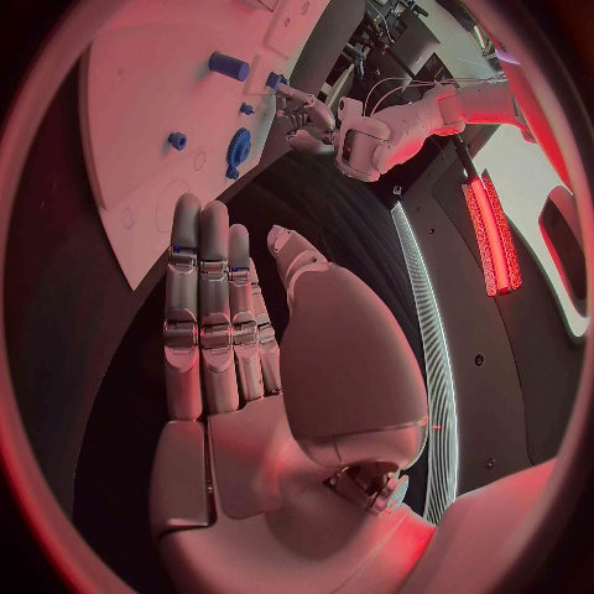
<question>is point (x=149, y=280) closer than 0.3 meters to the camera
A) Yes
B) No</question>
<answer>A) Yes</answer>
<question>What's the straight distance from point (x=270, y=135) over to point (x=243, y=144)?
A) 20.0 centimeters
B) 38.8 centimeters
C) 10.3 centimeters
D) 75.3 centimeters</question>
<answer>A) 20.0 centimeters</answer>
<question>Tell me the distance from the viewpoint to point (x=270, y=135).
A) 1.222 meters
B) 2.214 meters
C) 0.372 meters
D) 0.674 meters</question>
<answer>C) 0.372 meters</answer>
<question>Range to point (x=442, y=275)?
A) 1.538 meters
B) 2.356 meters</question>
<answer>A) 1.538 meters</answer>
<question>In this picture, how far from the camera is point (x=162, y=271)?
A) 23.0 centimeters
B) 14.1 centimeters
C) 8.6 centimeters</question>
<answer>A) 23.0 centimeters</answer>
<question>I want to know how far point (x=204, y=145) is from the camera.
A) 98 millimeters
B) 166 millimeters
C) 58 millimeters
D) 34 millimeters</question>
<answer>B) 166 millimeters</answer>
